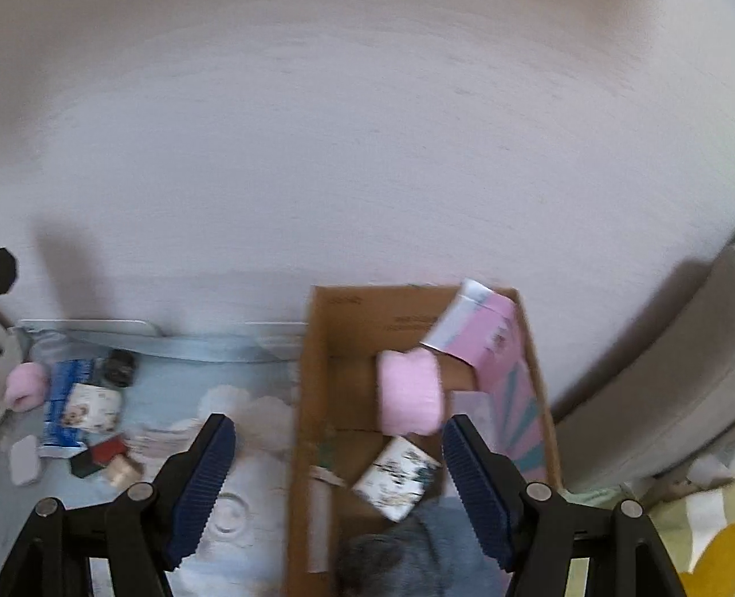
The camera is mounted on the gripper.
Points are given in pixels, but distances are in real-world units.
distance from the point at 286,193 to the point at 153,362: 0.249 metres
the point at 295,36 depth: 0.145 metres
the point at 128,401 z-depth: 0.290 metres
the point at 481,584 depth from viewpoint: 0.168 metres
more remote of the point at 469,442 and the point at 125,140: the point at 125,140
est. distance the point at 481,584 to the point at 295,36: 0.354 metres
the point at 153,362 depth value: 0.323 metres
